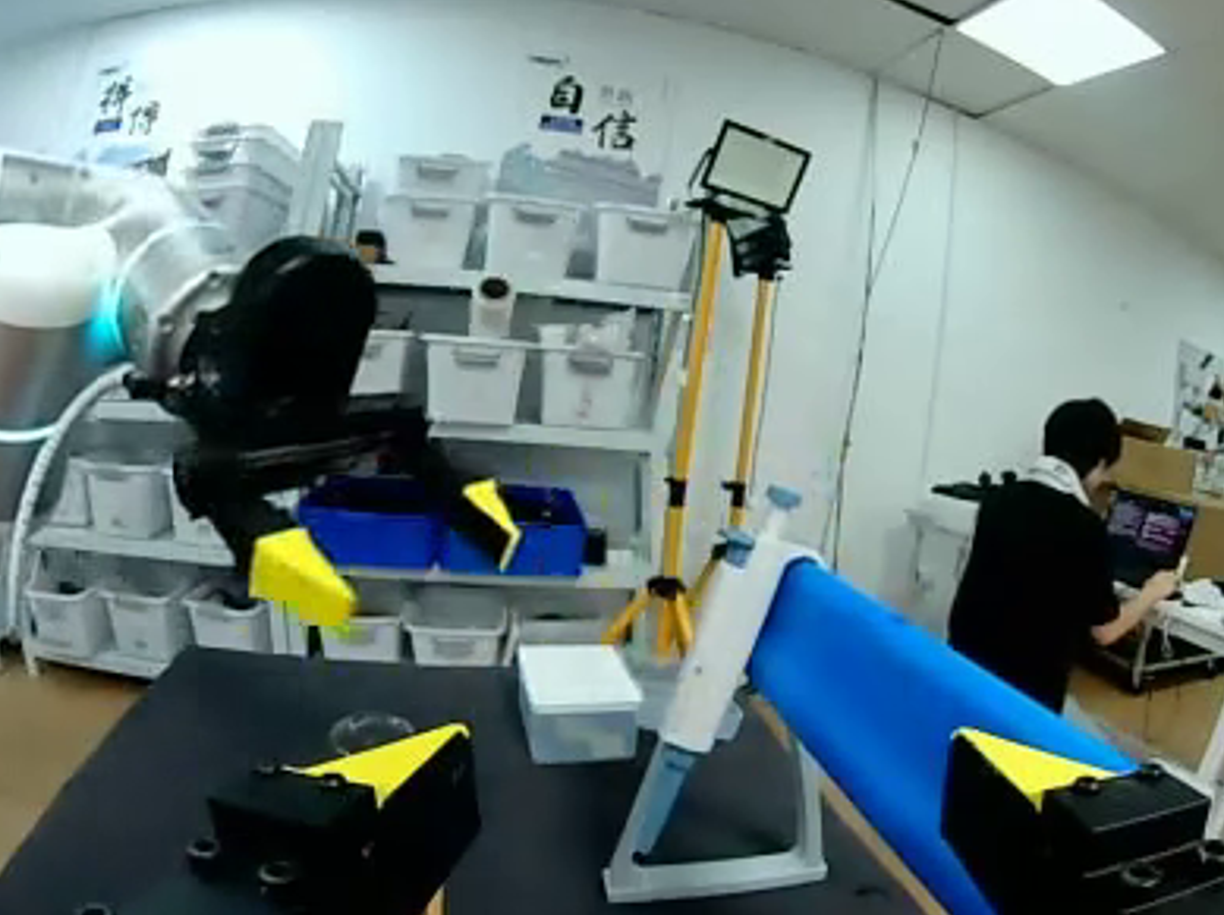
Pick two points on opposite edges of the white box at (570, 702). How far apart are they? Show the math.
Physical size ≈ 10.8 cm
Opposite edges: (520, 702), (640, 702)
Apparent size = 640 - 520 = 120 px
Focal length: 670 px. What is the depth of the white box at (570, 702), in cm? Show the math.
Distance = focal length × physical size / apparent size = 670 × 10.8 / 120 = 60.3 cm
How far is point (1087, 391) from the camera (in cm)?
310.8
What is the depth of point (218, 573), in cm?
184.9
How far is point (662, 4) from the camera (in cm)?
204.2
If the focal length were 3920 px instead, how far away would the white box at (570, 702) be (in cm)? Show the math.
Distance = focal length × physical size / apparent size = 3920 × 10.8 / 120 = 352.8 cm
